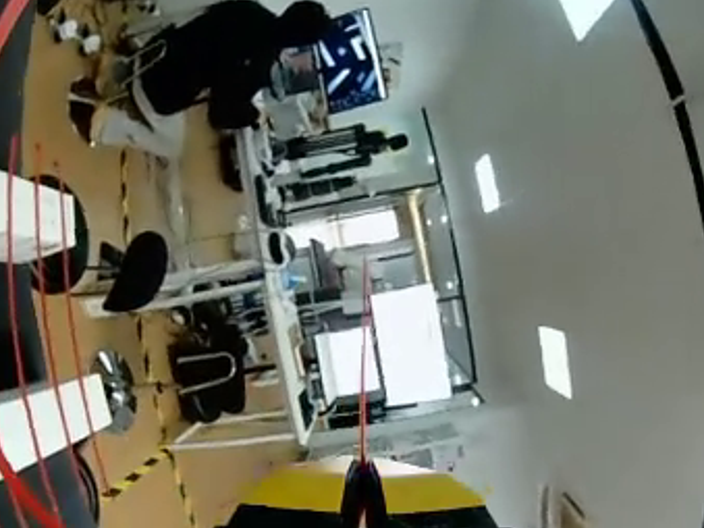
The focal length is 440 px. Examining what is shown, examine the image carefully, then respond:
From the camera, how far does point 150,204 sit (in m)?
2.349

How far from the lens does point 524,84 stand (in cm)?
314.9

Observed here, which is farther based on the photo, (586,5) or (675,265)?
(586,5)

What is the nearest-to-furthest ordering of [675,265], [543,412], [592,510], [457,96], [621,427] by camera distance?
1. [675,265]
2. [621,427]
3. [592,510]
4. [543,412]
5. [457,96]

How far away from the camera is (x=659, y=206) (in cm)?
178.5

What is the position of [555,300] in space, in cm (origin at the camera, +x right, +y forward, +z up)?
(170.8, 339.1, -30.1)

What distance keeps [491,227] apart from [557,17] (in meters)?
2.839

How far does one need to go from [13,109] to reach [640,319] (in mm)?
2747

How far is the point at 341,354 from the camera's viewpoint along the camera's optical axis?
2.303 m

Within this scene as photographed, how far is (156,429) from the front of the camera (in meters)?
1.926

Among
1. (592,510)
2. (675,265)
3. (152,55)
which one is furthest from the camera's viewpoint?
(592,510)

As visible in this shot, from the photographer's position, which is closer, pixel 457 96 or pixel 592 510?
pixel 592 510

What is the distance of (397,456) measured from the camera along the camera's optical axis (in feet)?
14.112

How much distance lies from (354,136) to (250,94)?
97.18 inches

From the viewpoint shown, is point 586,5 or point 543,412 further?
point 543,412

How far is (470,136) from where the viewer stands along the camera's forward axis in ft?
15.846

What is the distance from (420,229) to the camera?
488.0 cm

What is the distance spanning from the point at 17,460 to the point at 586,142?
2.932 meters

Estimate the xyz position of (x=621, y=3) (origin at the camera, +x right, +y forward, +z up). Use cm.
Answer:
(132.4, 157.6, 130.4)

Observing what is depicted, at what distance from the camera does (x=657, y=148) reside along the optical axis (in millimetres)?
1699

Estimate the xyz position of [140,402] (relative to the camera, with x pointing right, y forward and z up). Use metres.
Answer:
(-1.018, 1.847, -0.655)

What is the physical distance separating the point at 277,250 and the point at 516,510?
15.025ft

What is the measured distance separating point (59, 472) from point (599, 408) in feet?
10.713
